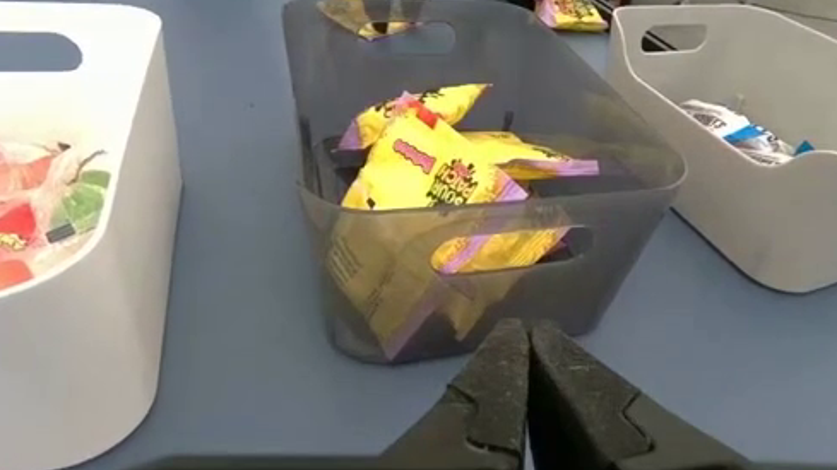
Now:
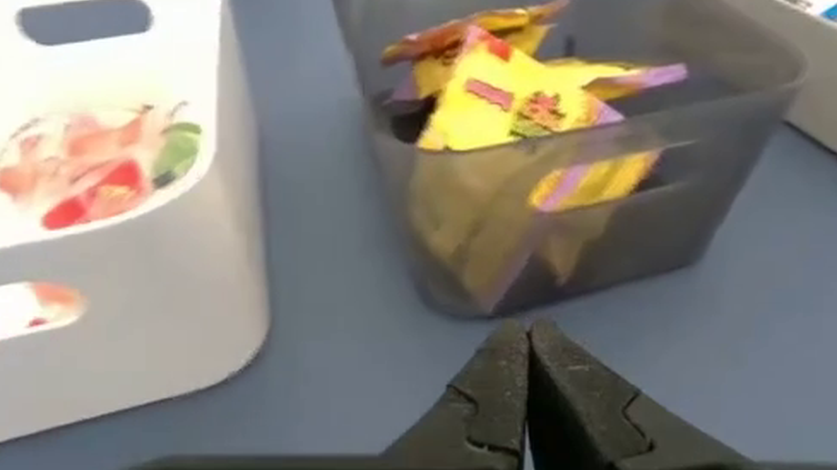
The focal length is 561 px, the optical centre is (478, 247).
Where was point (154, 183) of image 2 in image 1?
[49, 236]
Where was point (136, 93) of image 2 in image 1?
[53, 127]
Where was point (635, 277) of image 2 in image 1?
hidden
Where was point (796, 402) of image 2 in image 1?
out of view
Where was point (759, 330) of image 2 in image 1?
hidden
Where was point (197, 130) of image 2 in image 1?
[105, 184]
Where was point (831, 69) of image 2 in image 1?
[735, 190]
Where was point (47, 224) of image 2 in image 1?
out of view
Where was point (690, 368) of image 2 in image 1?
hidden
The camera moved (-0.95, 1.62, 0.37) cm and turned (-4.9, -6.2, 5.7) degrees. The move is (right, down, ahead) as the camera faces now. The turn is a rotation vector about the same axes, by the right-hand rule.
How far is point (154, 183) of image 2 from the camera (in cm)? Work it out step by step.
In image 1: (49, 236)
Lens distortion: small
Corrected for the turn = (49, 236) rotated by (4.9, 6.2, -5.7) degrees = (136, 227)
Shift in y = 227 - 183 = 44 px
Pixels from centre = 227 - 247 = -20 px
Depth = (focal length * move down - pixels from centre * move ahead) / shift = (561 * 1.62 - (-20) * 0.37) / 44 = (908.82 - (-7.4)) / 44 = 916.22 / 44 = 20.8 cm
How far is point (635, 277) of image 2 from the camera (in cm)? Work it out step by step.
In image 1: hidden, so can't triangulate
Estimated depth ≈ 21.6 cm
